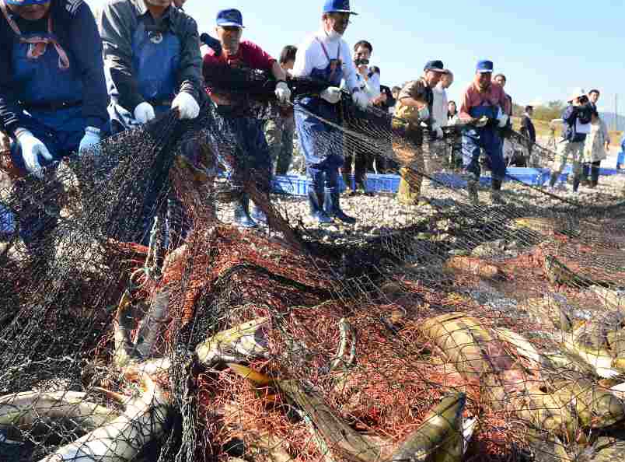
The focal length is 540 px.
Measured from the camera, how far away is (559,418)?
2.97 metres

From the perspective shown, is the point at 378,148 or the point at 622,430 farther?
the point at 378,148

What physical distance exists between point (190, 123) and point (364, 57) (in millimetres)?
7058

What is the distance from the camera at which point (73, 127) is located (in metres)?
4.52

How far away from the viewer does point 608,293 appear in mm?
4401

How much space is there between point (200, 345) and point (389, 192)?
22.1 feet

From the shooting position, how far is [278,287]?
3.33m

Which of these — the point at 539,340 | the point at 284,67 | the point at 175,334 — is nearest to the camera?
the point at 175,334

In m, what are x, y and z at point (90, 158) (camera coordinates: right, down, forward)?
(-1.41, -0.46, 3.52)

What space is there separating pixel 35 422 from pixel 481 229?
4.55 metres

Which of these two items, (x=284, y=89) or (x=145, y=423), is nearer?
(x=145, y=423)

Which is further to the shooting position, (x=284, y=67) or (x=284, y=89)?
(x=284, y=67)

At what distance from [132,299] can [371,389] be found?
176 cm

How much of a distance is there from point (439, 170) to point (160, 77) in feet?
12.3

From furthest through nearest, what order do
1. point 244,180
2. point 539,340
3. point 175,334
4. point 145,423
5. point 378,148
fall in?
point 378,148 > point 244,180 > point 539,340 > point 175,334 > point 145,423

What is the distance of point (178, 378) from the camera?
2733 mm

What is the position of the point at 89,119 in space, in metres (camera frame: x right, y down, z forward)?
(-1.80, -0.90, 4.51)

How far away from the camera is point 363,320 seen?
329cm

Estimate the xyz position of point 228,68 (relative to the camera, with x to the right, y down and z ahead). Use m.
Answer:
(-0.97, -1.89, 6.49)

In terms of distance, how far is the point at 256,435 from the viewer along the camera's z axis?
2.73 meters

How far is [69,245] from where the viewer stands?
3281 millimetres

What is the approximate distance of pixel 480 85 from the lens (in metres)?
9.45

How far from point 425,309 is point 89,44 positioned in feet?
10.7
